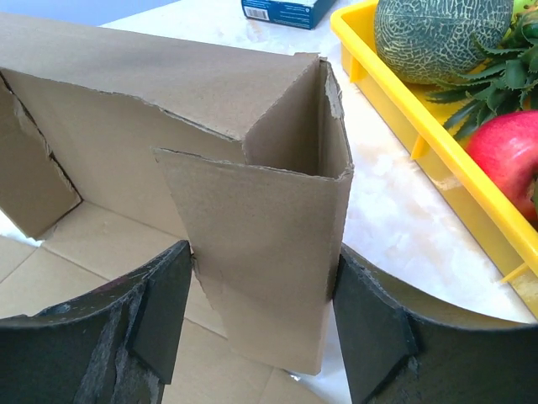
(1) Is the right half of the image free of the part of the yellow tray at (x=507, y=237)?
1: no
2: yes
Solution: 1: no
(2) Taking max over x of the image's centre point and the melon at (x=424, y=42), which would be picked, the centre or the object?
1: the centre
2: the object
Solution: 2: the object
